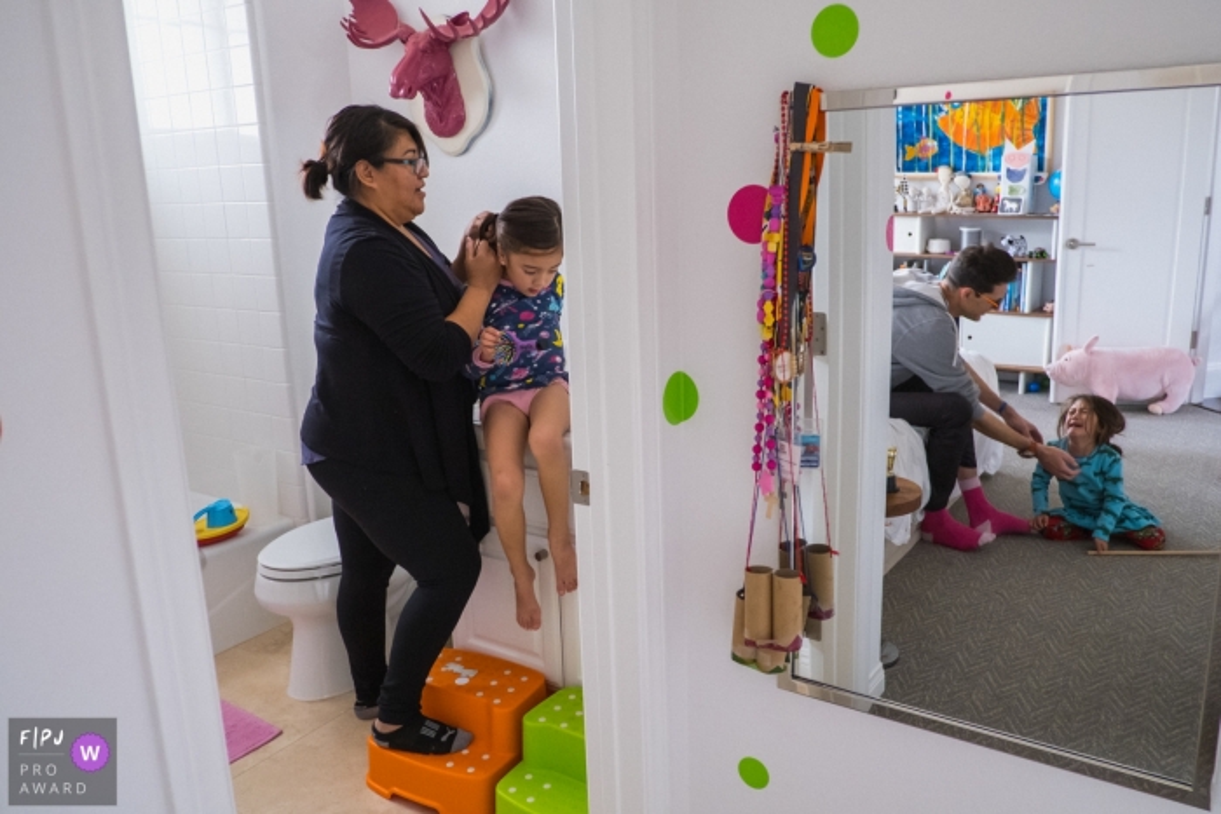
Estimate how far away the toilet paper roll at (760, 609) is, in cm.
141.4
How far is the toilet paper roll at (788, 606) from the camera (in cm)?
140.5
